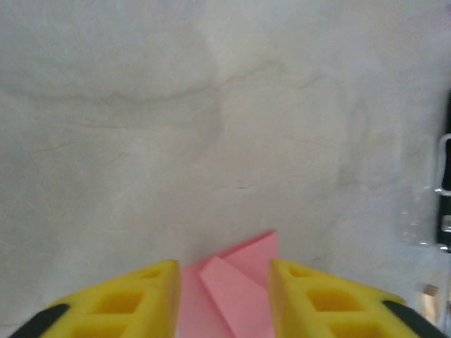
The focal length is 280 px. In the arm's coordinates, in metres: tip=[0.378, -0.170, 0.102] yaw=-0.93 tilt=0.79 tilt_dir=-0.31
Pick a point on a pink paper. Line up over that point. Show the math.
Pink paper: at (240, 299)
Spot straight below the gripper: (131, 229)
Offset right in the picture ≈ 0.084 m
Offset up in the picture ≈ -0.069 m
Picture right, in the arm's axes = (cos(yaw), sin(yaw)) = (cos(-0.93), sin(-0.93)) = (0.598, -0.802)
Picture up, in the arm's axes = (-sin(yaw), cos(yaw)) = (0.802, 0.598)
Move = offset right * picture right + offset up * picture up = 0.084 * (0.598, -0.802) + (-0.069) * (0.802, 0.598) = (-0.005, -0.109) m
New position = tip + move = (0.378, -0.170) + (-0.005, -0.109) = (0.373, -0.279) m
Length of the move = sqrt((-0.005)^2 + (-0.109)^2) = 0.109 m
Lined up already (within 0.02 m)? 0.109 >= 0.02, so no
